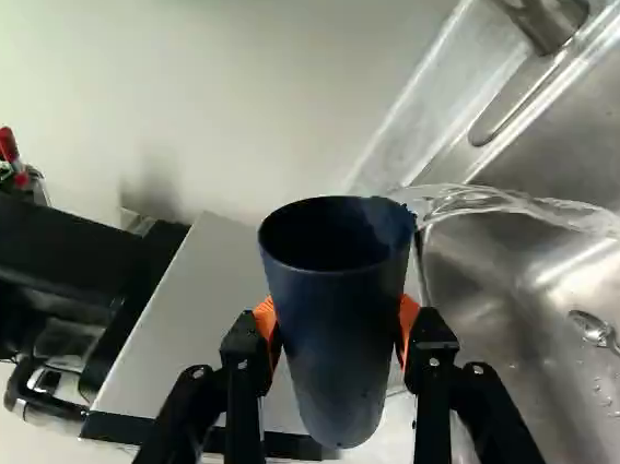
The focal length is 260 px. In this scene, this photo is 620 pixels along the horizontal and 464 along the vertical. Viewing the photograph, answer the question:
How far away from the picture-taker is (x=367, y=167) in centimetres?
47.6

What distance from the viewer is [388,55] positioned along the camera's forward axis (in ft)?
1.248

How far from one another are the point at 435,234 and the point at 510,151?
0.133m

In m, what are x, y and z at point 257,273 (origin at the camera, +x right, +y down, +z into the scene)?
(-0.095, 0.077, 0.487)

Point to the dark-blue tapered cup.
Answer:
(342, 346)

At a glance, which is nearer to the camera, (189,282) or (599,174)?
(599,174)

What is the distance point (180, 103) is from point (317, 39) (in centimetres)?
24.6

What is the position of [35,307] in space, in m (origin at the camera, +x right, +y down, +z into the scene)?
(-0.464, 0.129, 0.470)

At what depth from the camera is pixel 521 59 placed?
0.322 m

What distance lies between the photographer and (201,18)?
1.266 feet

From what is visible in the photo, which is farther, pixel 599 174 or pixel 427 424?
pixel 599 174

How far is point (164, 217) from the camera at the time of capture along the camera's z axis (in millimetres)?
659

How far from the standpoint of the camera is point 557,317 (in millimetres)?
320

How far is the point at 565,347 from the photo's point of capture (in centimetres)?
29.5

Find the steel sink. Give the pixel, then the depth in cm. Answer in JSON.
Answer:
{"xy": [469, 328], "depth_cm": 30.3}

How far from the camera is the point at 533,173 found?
0.301 metres

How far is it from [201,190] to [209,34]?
0.285 meters

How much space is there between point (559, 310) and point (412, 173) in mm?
302
